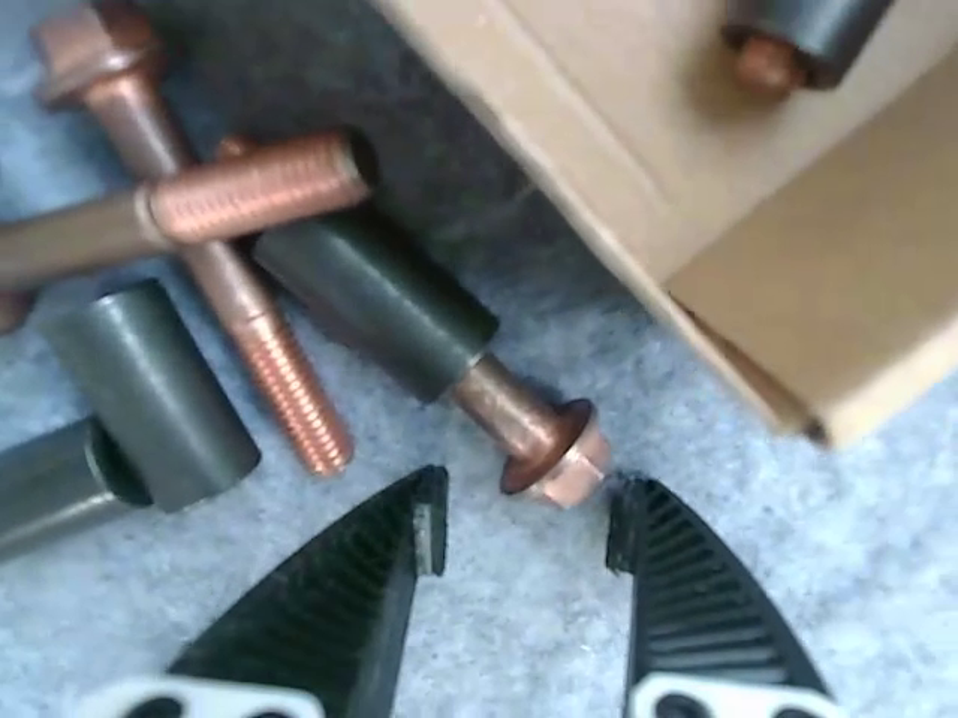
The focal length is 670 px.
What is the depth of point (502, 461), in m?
0.117
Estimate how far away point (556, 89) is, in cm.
9.6
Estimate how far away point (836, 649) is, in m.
0.130
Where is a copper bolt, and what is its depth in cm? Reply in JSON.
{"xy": [557, 449], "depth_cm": 10.3}
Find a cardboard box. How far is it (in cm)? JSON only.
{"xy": [797, 272], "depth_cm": 8.1}
